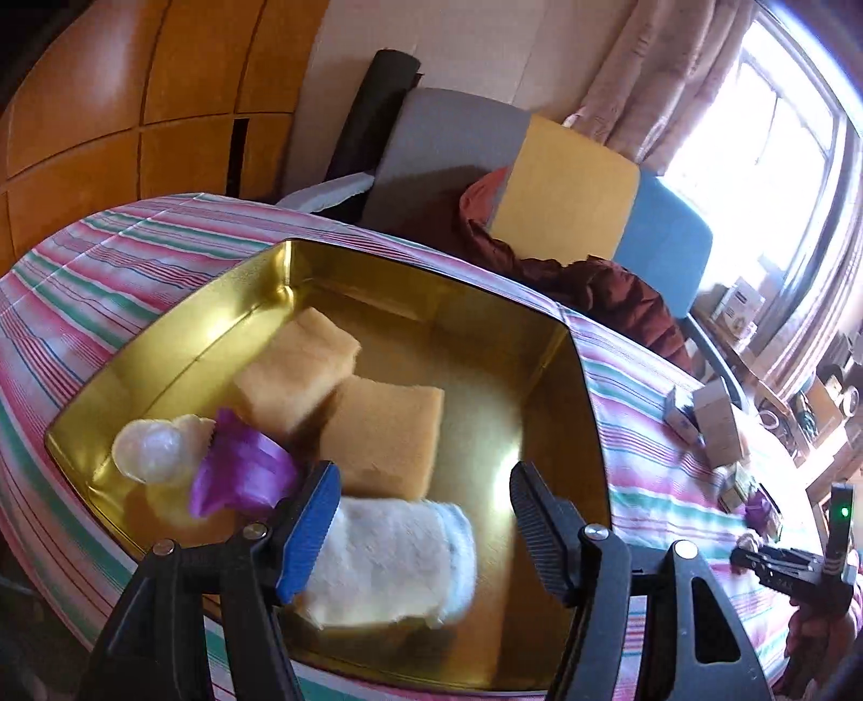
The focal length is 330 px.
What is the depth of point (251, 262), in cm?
23.3
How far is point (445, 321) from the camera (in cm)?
30.1
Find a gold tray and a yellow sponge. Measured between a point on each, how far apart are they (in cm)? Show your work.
Gold tray: pixel (507, 368), depth ≈ 29.2 cm
Yellow sponge: pixel (382, 432), depth ≈ 15.6 cm
Gap in the image plane ≈ 10.1 cm
Depth gap = 29.2 - 15.6 = 13.6 cm
Straight-line distance = sqrt(gap in the image plane^2 + depth gap^2) = sqrt(10.1^2 + 13.6^2) = 16.9 cm
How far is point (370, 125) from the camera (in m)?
0.82
